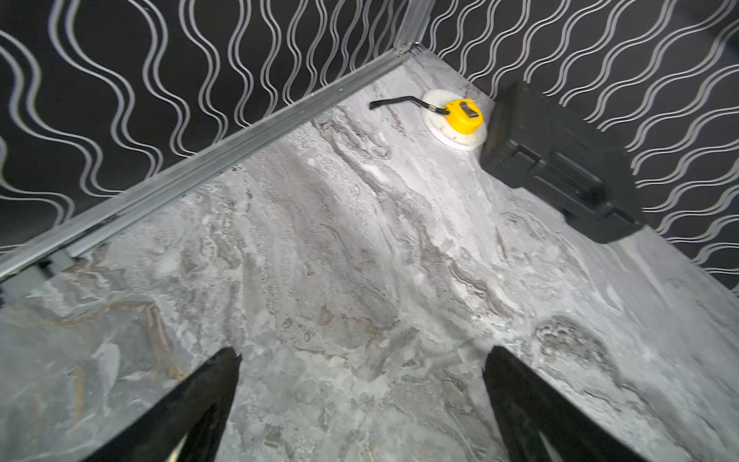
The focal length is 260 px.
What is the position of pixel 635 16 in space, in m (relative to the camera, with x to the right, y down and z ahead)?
(0.400, -0.277, 0.377)

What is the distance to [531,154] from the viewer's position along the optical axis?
0.349 m

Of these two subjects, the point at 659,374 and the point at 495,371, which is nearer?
the point at 495,371

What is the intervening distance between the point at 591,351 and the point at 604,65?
42.1cm

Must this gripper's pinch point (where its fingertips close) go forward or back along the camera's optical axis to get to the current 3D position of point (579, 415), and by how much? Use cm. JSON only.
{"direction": "back", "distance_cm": 3.3}

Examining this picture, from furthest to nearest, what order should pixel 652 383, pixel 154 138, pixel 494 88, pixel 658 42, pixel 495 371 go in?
pixel 494 88 > pixel 658 42 > pixel 652 383 > pixel 154 138 > pixel 495 371

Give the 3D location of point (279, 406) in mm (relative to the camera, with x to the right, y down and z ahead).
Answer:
(-62, 130, 191)

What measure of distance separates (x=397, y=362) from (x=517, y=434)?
6.32 inches

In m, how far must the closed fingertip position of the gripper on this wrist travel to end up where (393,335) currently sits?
0.155

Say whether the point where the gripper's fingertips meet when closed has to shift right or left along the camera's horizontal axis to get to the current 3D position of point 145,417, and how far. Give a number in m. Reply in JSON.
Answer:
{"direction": "left", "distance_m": 0.054}

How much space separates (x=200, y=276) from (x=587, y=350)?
416 millimetres

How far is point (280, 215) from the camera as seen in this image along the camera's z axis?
0.261m

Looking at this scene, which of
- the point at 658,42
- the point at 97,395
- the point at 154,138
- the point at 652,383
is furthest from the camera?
the point at 658,42

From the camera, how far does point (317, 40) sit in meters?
0.328

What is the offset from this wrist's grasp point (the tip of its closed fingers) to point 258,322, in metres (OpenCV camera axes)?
(-0.086, 0.029, 0.116)

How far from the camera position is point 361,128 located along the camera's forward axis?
357 millimetres

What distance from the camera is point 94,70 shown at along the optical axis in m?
0.183

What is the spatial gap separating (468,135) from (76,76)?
43.5cm

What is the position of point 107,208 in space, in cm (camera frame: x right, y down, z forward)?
(-22.4, -0.8, 22.5)

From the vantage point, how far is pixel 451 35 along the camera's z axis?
52.9 cm

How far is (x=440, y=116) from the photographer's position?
41.0 centimetres

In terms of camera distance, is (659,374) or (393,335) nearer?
(393,335)

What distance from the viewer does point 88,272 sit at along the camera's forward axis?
19.2cm

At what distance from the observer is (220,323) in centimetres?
20.3

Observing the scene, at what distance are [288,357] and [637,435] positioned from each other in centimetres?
36.7

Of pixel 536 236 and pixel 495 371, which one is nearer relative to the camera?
pixel 495 371

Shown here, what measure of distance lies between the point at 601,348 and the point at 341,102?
1.441ft
